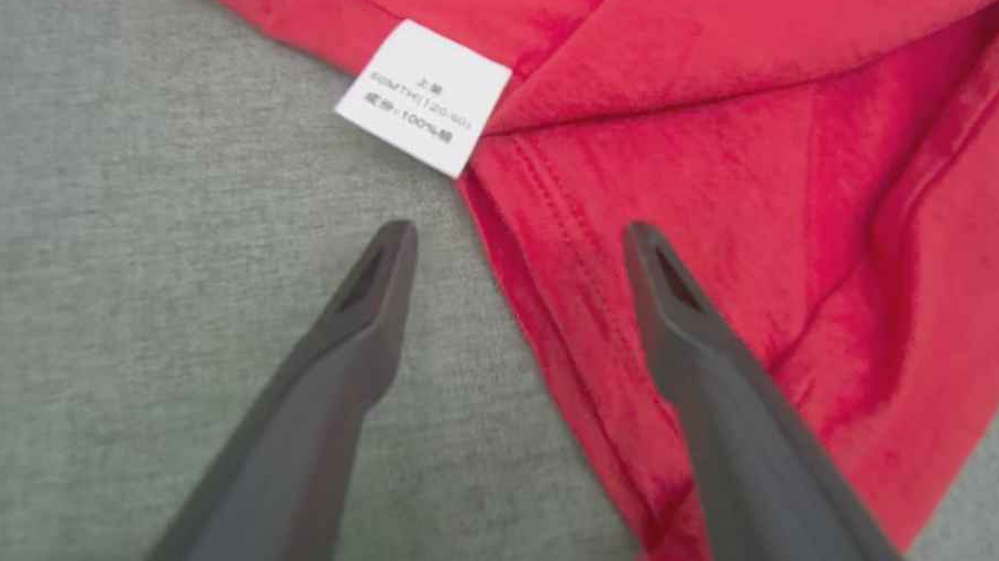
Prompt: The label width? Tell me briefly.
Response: 2.6 cm

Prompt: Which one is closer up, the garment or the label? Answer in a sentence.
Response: I'd say the label.

